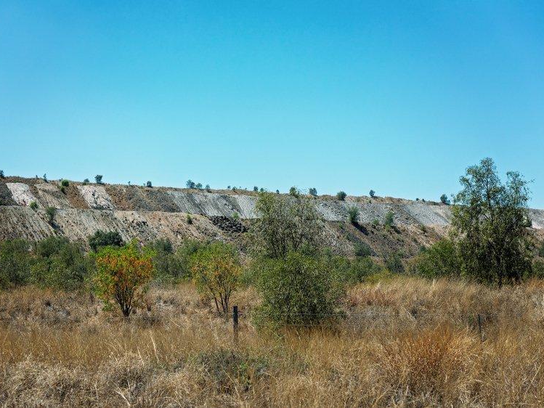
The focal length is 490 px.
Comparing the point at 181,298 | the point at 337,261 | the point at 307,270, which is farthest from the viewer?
the point at 337,261

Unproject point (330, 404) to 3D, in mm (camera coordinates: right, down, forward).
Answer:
(664, 2307, 5705)

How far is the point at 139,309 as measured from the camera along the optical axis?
19.4 m

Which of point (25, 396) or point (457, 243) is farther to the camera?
point (457, 243)

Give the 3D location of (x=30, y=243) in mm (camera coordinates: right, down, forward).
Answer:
(-24314, 3990, 48539)

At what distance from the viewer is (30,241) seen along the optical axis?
170 feet

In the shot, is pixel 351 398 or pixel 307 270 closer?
pixel 351 398

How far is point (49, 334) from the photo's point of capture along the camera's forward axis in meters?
8.26

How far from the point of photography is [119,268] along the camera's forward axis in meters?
17.5

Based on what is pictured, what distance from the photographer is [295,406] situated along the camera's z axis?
18.6 ft

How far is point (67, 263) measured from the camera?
32304 mm

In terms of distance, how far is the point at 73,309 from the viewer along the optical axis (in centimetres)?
1940

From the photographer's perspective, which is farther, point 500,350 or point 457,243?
point 457,243

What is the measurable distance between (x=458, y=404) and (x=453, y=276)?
2052cm

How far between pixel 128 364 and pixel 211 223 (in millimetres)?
64641

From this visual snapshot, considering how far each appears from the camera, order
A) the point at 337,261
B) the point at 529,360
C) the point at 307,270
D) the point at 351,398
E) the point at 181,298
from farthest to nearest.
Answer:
the point at 337,261 > the point at 181,298 > the point at 307,270 > the point at 529,360 > the point at 351,398

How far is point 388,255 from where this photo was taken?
230 ft

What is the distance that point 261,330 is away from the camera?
11805 mm

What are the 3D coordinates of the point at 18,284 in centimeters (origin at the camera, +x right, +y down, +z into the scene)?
(-1318, 422, 2508)

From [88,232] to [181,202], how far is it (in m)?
20.6

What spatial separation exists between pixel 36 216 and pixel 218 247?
47.4 m

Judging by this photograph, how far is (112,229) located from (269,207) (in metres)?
43.0

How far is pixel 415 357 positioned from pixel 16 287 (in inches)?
882
